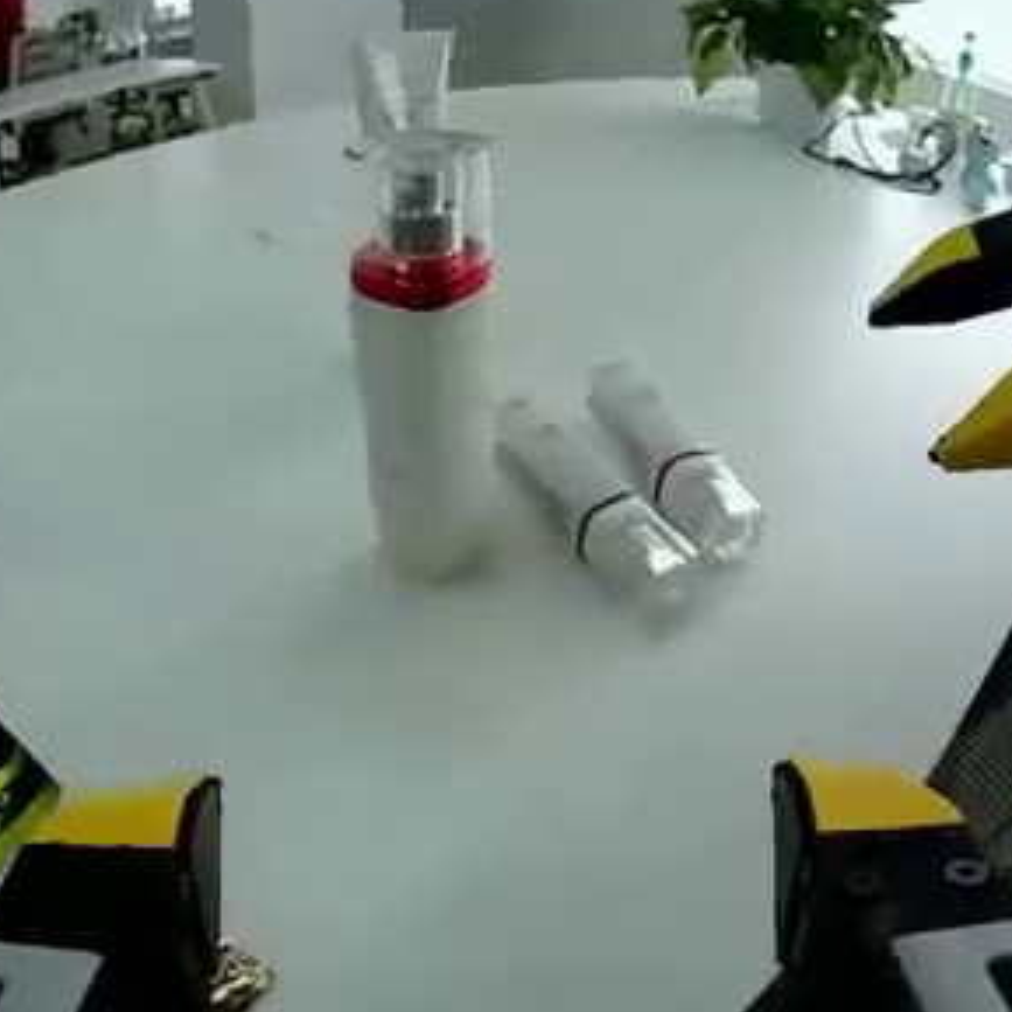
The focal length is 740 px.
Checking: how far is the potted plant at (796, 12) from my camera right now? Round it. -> 91 centimeters
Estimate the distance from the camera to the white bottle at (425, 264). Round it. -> 22 centimeters
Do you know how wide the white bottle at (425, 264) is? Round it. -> 4 centimeters
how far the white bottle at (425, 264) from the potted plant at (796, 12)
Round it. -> 103 centimeters
